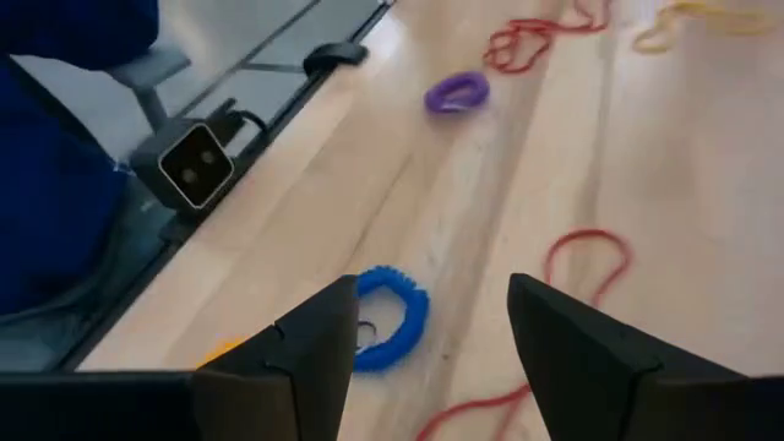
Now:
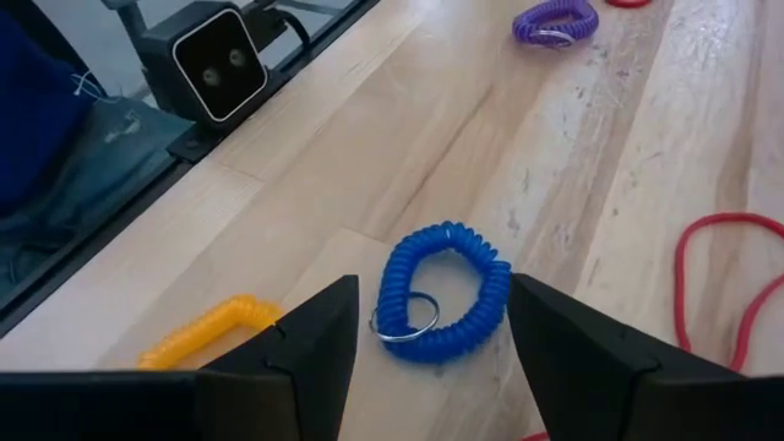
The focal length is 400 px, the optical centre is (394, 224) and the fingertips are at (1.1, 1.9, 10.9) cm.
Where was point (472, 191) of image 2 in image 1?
[399, 238]
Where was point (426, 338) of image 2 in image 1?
[368, 353]
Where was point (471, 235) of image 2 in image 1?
[397, 273]
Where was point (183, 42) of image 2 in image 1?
[166, 155]
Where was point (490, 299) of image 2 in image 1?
[413, 320]
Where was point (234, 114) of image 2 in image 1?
[209, 201]
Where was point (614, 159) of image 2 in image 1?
[503, 199]
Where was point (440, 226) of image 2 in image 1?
[373, 269]
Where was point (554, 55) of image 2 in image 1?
[458, 119]
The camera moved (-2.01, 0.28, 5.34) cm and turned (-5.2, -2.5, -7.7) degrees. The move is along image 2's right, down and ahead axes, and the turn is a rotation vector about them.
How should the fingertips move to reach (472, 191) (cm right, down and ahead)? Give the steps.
Match in image 1: (399, 238)
Lens distortion: small
With the camera's turn undone = (399, 238) rotated by (5.2, 2.5, 7.7) degrees = (417, 203)
Disparity in x = 417 - 472 = -55 px
Pixels from centre = 417 - 394 = 23 px
Depth = (focal length × move right - pixels from centre × move ahead) / disparity = (400 × (-2.01) - 23 × 5.34) / (-55) = (-804 - 122.82) / (-55) = -926.82 / (-55) = 16.9 cm
Right of the camera = (x - centre x) × depth / focal length = (472 - 394) × 16.9 / 400 = 3.3 cm
Down from the camera = (y - centre y) × depth / focal length = (191 - 224) × 16.9 / 400 = -1.4 cm
From the fingertips = (right, down, depth) - fingertips = (3.3, -1.4, 16.9) - (1.1, 1.9, 10.9) = (2.2, -3.3, 6.0) cm
Between the fingers? no
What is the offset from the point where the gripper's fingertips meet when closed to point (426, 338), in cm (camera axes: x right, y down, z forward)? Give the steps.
Match in image 1: (368, 353)
Lens distortion: small
With the camera's turn undone = (368, 353) rotated by (5.2, 2.5, 7.7) degrees = (372, 310)
Disparity in x = 372 - 426 = -54 px
Pixels from centre = 372 - 394 = -22 px
Depth = (focal length × move right - pixels from centre × move ahead) / disparity = (400 × (-2.01) - (-22) × 5.34) / (-54) = (-804 - (-117.48)) / (-54) = -686.52 / (-54) = 12.7 cm
Right of the camera = (x - centre x) × depth / focal length = (426 - 394) × 12.7 / 400 = 1.0 cm
Down from the camera = (y - centre y) × depth / focal length = (338 - 224) × 12.7 / 400 = 3.6 cm
From the fingertips = (right, down, depth) - fingertips = (1.0, 3.6, 12.7) - (1.1, 1.9, 10.9) = (-0.1, 1.7, 1.8) cm
Between the fingers? no
